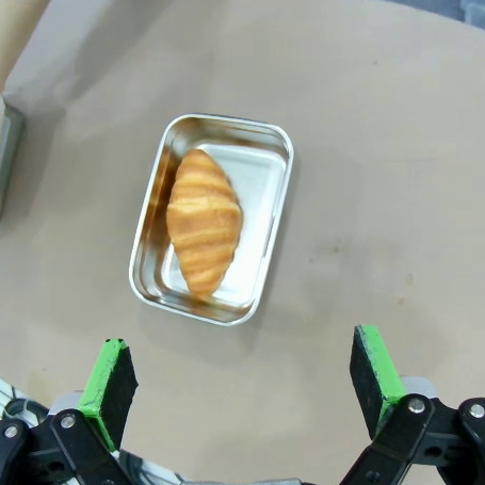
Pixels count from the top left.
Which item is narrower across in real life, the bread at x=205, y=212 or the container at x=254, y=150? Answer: bread
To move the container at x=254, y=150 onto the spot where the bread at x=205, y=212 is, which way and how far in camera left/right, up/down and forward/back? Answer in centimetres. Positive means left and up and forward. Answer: (4.7, -6.8, -3.8)
